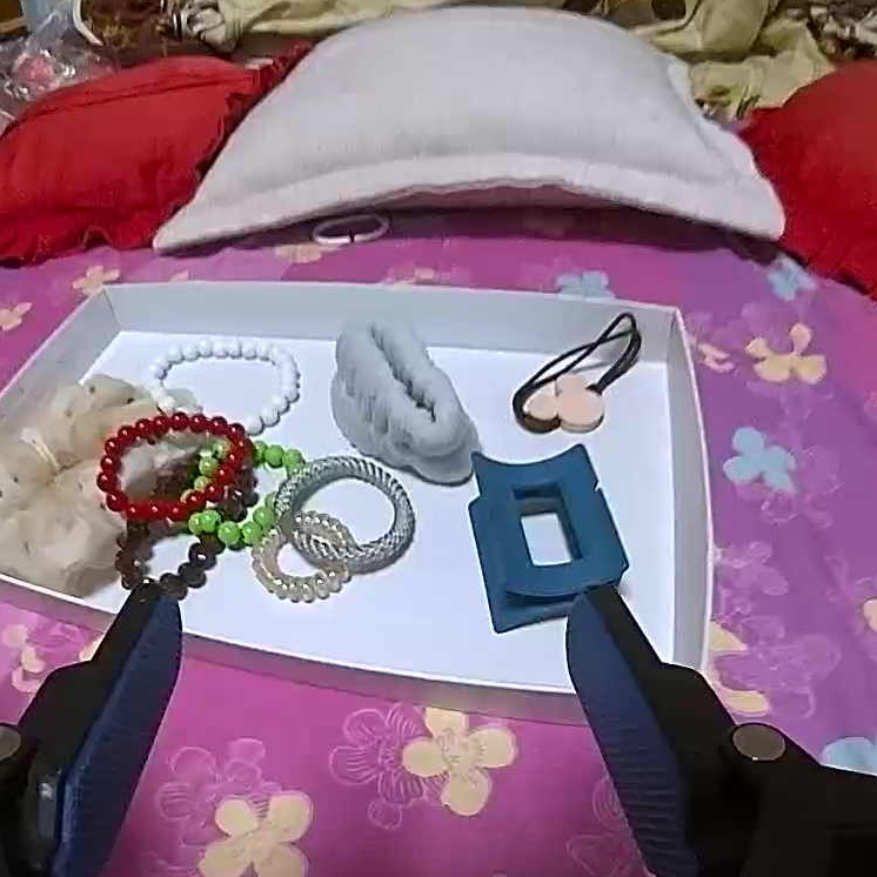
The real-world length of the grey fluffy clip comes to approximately 8.2 cm.
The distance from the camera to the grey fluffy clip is 28.7 cm.
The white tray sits 25.9 cm from the camera.
